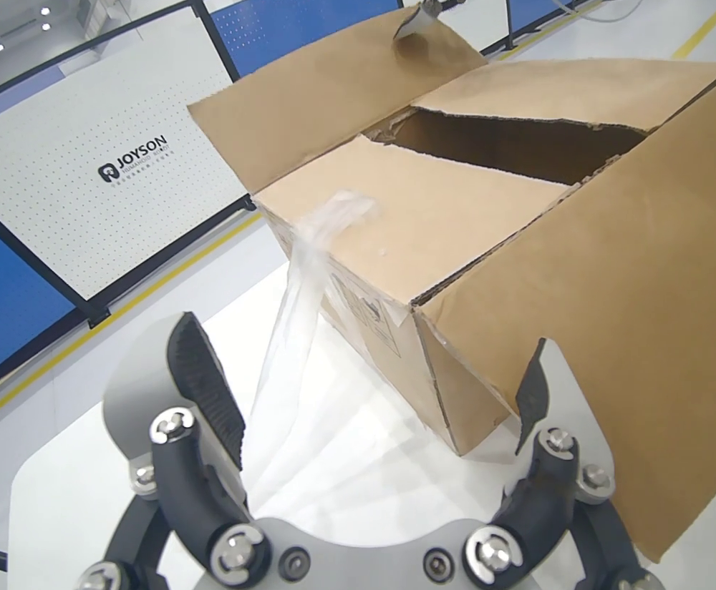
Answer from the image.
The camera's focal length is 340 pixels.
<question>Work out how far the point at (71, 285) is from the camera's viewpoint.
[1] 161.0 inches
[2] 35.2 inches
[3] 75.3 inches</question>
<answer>3</answer>
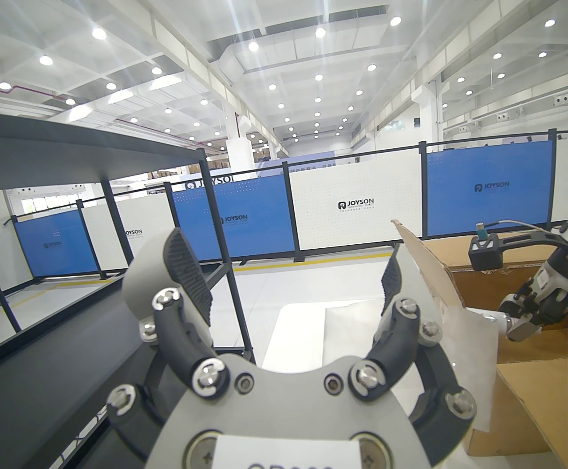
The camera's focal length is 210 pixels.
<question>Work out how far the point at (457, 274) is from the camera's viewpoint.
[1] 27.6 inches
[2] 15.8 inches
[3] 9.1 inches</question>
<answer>2</answer>
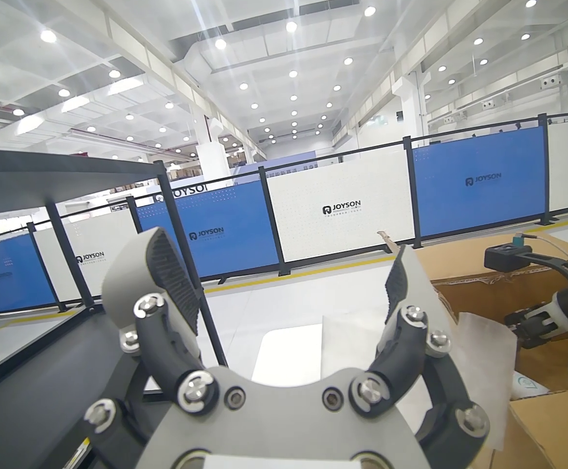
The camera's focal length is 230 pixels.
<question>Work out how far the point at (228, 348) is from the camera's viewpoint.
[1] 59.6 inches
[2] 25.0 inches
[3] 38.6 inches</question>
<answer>1</answer>
